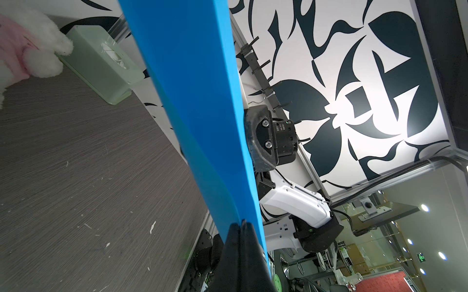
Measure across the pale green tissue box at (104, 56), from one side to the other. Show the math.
True size ~ 15.3 cm
Edges: (83, 80), (117, 43)
Size in pixels = sqrt((117 - 83)**2 + (80 - 43)**2) = 50 px
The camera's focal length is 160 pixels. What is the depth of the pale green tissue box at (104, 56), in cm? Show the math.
Distance = focal length * true size / size in pixels = 160 * 15.3 / 50 = 49.0 cm
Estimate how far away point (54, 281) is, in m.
0.280
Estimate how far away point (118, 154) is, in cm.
47.7
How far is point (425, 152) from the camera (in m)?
0.624
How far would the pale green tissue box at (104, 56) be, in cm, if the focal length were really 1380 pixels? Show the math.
Distance = focal length * true size / size in pixels = 1380 * 15.3 / 50 = 422.3 cm
